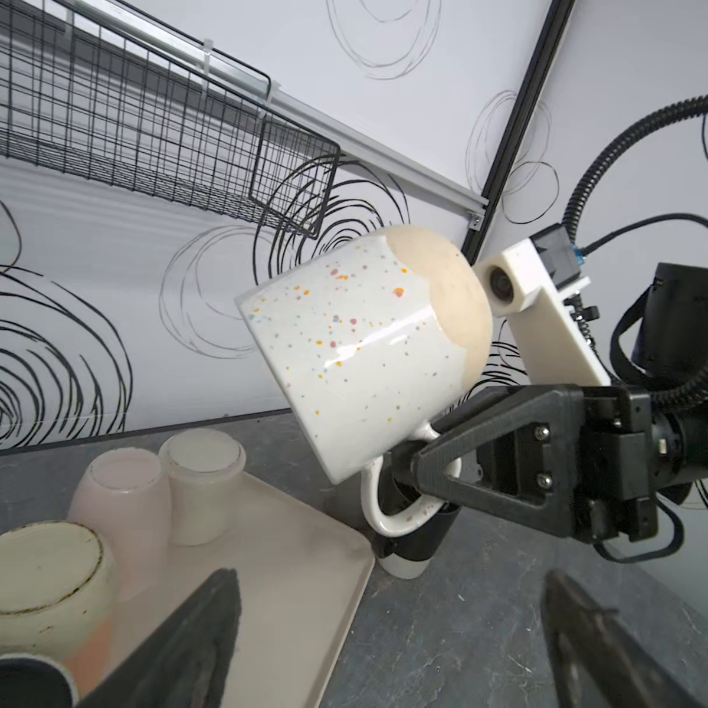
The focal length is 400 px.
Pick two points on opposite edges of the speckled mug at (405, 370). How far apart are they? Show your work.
True size: about 8.8 cm
Endpoints: (302, 426), (491, 325)
Size in pixels = sqrt((491 - 302)^2 + (426 - 325)^2) = 214 px
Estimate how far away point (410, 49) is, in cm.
58.6
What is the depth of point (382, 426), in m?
0.156
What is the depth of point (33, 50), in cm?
33.2
